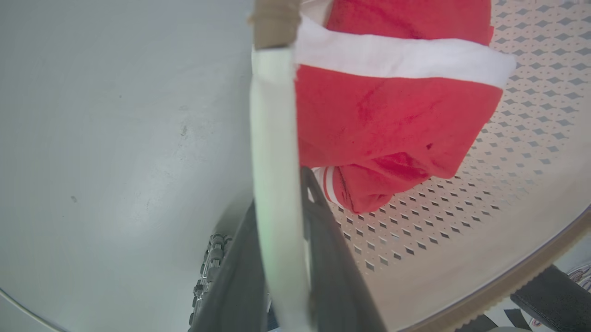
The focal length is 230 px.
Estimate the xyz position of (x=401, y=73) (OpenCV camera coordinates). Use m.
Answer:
(0.083, -0.067, 0.175)

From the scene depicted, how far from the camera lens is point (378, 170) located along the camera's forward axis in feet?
0.705

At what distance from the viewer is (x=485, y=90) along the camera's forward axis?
0.569ft

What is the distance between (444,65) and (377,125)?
0.067 m

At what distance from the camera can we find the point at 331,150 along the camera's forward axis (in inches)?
7.95

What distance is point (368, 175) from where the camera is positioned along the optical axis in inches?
8.69

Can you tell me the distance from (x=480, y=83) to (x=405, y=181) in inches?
3.93

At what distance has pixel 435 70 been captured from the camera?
17.5 cm

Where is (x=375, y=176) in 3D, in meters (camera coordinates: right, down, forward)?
(0.078, 0.017, 0.220)

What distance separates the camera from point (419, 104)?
0.186 metres

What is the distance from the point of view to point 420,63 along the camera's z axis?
17.2cm

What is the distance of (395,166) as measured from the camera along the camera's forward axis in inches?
8.62

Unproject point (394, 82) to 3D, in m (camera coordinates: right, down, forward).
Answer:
(0.080, -0.061, 0.179)

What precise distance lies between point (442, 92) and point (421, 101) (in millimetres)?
18

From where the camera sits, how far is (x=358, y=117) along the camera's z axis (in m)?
0.192

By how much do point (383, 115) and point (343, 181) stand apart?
76 mm

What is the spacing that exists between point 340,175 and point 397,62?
0.113 meters
